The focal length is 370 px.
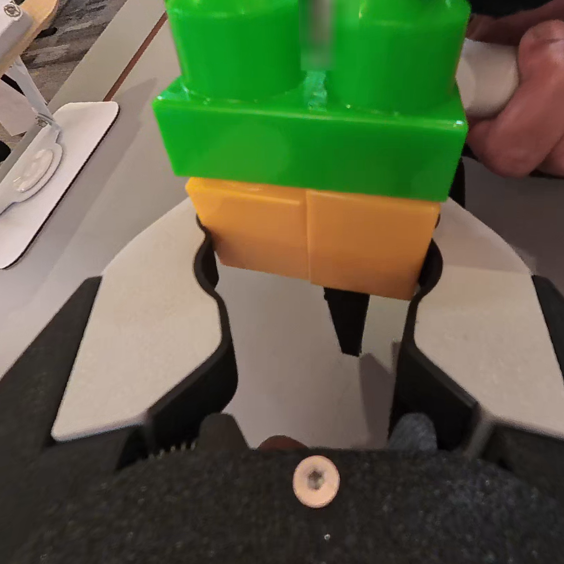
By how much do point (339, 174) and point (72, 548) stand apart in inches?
2.77

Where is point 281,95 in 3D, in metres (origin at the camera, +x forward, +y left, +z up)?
(0.073, 0.000, 0.040)

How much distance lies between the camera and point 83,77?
1.813 feet

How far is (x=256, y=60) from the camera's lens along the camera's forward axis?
6.7 cm

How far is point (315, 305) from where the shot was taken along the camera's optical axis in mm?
224

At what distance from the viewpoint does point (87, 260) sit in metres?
0.363

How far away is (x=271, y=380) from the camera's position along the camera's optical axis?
0.734 feet

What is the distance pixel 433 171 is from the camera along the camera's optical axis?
73 mm

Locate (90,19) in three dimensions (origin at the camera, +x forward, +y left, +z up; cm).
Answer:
(310.5, 163.8, 230.2)

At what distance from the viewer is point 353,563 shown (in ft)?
0.157

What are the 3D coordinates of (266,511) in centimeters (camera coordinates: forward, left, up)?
(5.2, 0.1, -2.7)

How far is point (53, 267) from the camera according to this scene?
38.6 cm

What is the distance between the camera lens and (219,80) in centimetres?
7.1

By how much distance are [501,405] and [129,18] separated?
72.6cm
